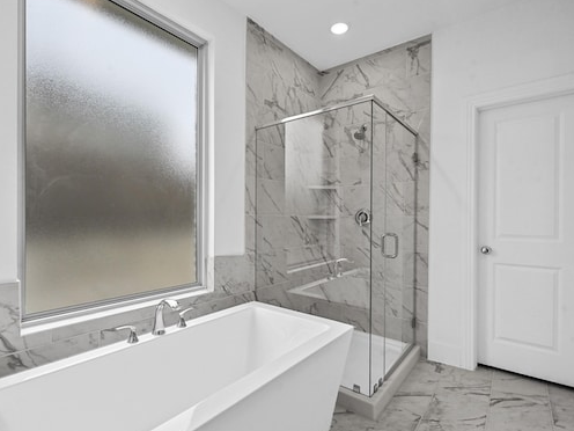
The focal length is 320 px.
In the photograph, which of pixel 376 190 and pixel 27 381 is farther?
pixel 376 190

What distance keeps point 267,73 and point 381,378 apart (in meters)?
2.48

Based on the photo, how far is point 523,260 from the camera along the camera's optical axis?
2.38 meters

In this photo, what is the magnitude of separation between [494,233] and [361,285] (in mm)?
1205

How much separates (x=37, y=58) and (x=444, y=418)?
2893 millimetres

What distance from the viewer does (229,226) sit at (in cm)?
235

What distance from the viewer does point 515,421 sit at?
1.86m

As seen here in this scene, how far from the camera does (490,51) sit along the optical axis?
97.4 inches

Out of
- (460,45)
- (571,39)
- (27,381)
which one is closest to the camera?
(27,381)

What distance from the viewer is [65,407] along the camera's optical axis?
1.26 meters

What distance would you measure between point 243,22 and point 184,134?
104 cm

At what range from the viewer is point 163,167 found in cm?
207

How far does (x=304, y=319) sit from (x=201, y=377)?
25.7 inches

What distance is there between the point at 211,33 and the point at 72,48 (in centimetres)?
90

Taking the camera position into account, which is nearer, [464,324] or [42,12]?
[42,12]

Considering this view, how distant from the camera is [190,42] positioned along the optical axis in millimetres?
2241

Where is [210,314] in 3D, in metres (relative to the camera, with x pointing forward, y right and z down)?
(2.10, -0.50, 0.64)

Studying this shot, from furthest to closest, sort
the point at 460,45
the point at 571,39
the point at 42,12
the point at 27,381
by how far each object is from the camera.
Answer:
the point at 460,45, the point at 571,39, the point at 42,12, the point at 27,381

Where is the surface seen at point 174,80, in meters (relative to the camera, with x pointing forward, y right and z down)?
(2.15, -0.74, -0.88)

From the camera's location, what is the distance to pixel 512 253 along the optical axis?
7.97ft

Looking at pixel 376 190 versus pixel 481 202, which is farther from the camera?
pixel 481 202

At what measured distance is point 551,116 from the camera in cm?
229

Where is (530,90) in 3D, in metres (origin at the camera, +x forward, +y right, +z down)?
(2.30, 1.72, -0.88)
